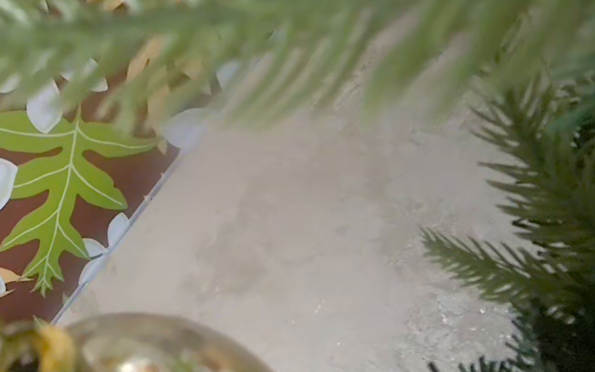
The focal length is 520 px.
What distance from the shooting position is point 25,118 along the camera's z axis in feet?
1.62

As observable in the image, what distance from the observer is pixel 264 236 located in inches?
19.54

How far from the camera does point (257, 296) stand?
1.539 feet

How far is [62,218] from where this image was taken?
1.884 feet

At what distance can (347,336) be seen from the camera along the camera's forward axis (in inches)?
16.62

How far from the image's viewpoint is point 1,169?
49.5 centimetres

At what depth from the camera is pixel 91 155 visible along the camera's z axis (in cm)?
57.2

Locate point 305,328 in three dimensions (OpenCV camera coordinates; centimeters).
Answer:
(0.1, 10.5, 43.7)

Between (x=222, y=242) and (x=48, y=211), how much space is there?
218mm

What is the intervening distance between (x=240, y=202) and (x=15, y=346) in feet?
1.53

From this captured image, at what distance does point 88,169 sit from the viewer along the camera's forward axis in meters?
0.58

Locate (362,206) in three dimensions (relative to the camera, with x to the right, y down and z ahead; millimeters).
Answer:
(47, 15, 470)

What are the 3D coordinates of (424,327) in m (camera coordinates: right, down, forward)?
(0.079, 0.091, 0.406)

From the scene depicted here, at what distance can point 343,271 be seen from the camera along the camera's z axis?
0.45m
